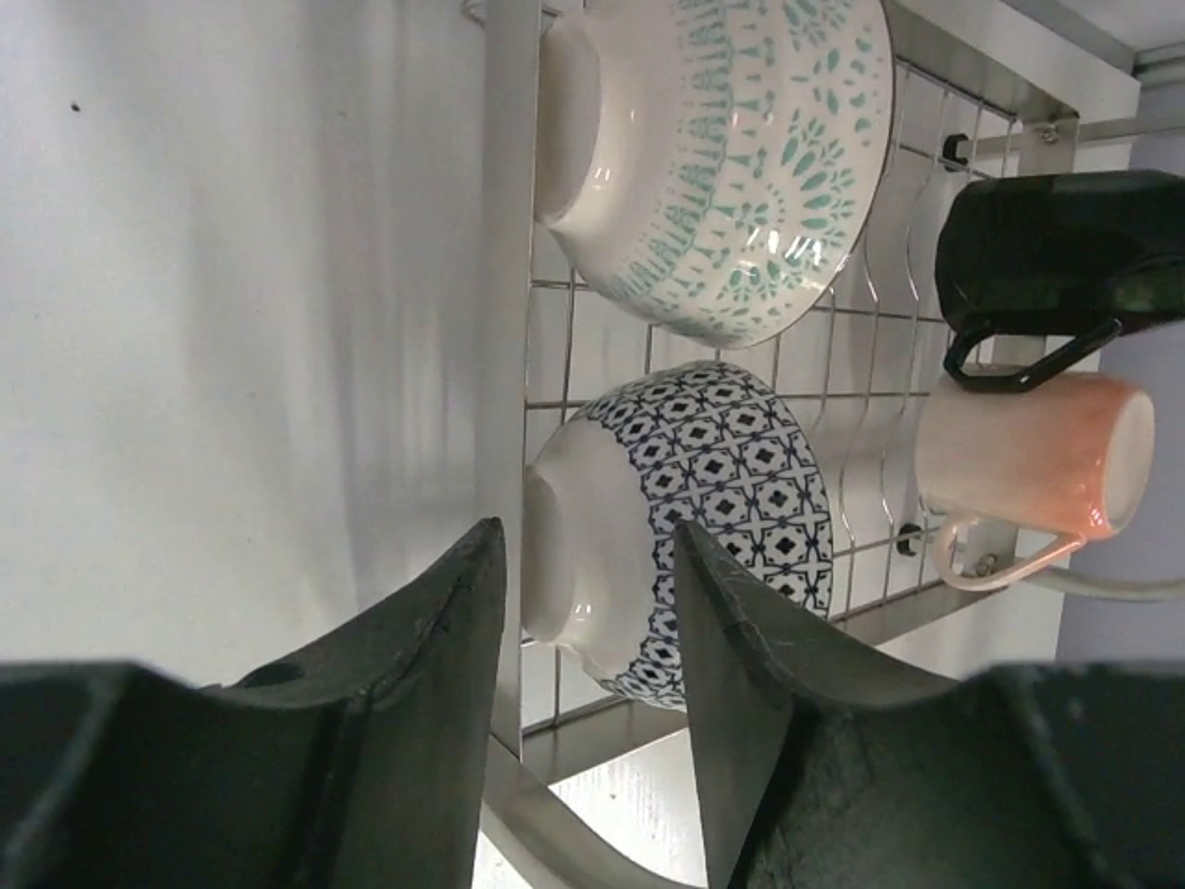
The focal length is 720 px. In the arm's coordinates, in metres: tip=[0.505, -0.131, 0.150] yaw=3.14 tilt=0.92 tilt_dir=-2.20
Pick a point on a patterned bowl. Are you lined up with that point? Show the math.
Patterned bowl: at (713, 130)
Going straight down, the gripper lands at: (354, 447)
Gap right in the picture: about 0.040 m
Gap up in the picture: about 0.086 m
Picture right, in the arm's axes = (cos(yaw), sin(yaw)) = (cos(3.14), sin(3.14)) = (-1.000, 0.002)
Picture up, in the arm's axes = (-sin(yaw), cos(yaw)) = (-0.002, -1.000)
Move = gap right * picture right + gap up * picture up = 0.040 * (-1.000, 0.002) + 0.086 * (-0.002, -1.000) = (-0.040, -0.086) m
Goal = tip + move = (0.505, -0.131) + (-0.040, -0.086) = (0.465, -0.217) m
Distance to move = sqrt((-0.040)^2 + (-0.086)^2) = 0.095 m
Lined up (within 0.02 m)? 0.095 >= 0.02, so no
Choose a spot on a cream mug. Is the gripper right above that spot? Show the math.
Cream mug: at (1050, 458)
Going straight down, the gripper lands at: (354, 447)
Gap right in the picture: about 0.297 m
Gap up in the picture: about -0.024 m
Picture right, in the arm's axes = (cos(yaw), sin(yaw)) = (cos(3.14), sin(3.14)) = (-1.000, 0.002)
Picture up, in the arm's axes = (-sin(yaw), cos(yaw)) = (-0.002, -1.000)
Move = gap right * picture right + gap up * picture up = 0.297 * (-1.000, 0.002) + (-0.024) * (-0.002, -1.000) = (-0.297, 0.025) m
Goal = tip + move = (0.505, -0.131) + (-0.297, 0.025) = (0.208, -0.106) m
Distance to move = sqrt((-0.297)^2 + 0.025^2) = 0.298 m
Lined up (within 0.02 m)? 0.298 >= 0.02, so no
